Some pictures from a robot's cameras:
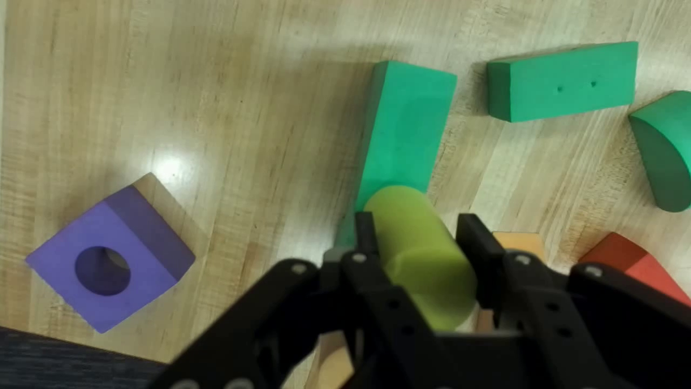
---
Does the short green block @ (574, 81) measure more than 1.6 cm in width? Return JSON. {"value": true}
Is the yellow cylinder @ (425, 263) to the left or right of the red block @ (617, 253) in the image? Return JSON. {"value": "left"}
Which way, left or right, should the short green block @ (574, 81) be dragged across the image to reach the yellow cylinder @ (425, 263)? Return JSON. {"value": "left"}
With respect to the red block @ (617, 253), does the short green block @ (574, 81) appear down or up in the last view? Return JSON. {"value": "up"}
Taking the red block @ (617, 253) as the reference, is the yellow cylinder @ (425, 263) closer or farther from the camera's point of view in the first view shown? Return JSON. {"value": "closer"}
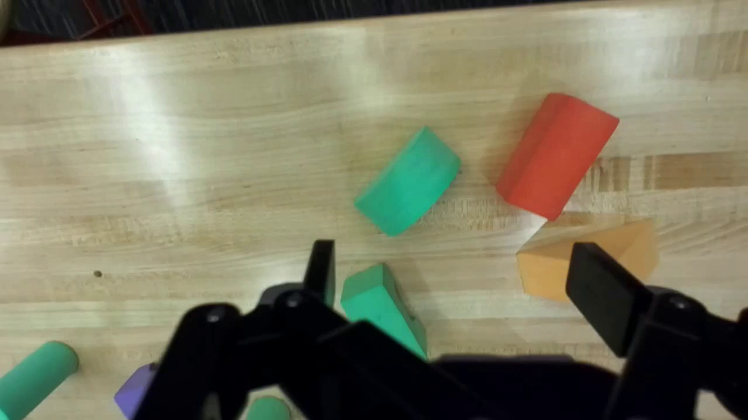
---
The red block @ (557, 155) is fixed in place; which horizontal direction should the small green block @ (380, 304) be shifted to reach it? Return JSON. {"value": "right"}
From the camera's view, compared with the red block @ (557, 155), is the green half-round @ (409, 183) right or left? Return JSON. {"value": "left"}
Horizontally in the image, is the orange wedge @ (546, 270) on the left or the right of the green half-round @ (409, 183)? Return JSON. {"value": "right"}
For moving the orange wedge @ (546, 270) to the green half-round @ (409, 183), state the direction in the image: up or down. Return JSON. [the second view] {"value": "up"}
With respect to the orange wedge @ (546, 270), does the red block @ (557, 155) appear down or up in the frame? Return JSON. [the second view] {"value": "up"}
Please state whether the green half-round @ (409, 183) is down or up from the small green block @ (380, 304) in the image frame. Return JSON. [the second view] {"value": "up"}
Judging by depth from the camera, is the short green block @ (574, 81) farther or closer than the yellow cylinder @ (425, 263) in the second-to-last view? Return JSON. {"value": "farther"}
